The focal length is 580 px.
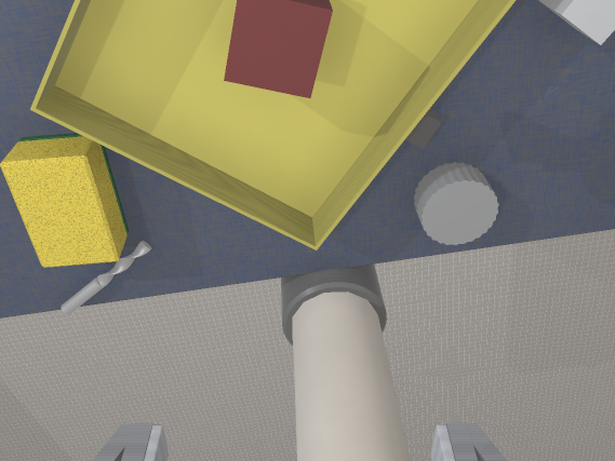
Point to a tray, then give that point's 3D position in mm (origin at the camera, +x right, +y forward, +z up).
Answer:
(252,140), at (-39, 411, 64)

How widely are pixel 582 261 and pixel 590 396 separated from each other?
25.57 inches

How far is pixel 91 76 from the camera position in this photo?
37.8cm

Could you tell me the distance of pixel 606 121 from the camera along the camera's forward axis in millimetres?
421

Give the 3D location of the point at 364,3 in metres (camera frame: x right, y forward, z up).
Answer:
(0.036, 0.362, 0.142)

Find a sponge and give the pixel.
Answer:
(67, 199)

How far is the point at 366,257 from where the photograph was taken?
480 millimetres

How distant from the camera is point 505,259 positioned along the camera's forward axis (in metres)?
1.692

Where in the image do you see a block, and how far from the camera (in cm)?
(278, 35), 31.9 cm

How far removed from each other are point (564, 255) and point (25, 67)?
1.627m

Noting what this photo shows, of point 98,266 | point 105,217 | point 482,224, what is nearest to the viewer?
point 105,217

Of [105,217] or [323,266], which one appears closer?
[105,217]

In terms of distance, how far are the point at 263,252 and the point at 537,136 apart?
227mm

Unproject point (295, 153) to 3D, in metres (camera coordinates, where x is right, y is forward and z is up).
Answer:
(-0.009, 0.419, 0.056)

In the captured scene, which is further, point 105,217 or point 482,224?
point 482,224

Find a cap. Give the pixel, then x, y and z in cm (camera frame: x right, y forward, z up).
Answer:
(455, 203), at (10.8, 42.2, 2.0)

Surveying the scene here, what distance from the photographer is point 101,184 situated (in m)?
0.396

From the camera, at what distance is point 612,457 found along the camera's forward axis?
2296mm

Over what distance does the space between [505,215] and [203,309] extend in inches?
54.32

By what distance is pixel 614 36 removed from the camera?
0.386 m

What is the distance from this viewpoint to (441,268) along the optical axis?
5.569ft
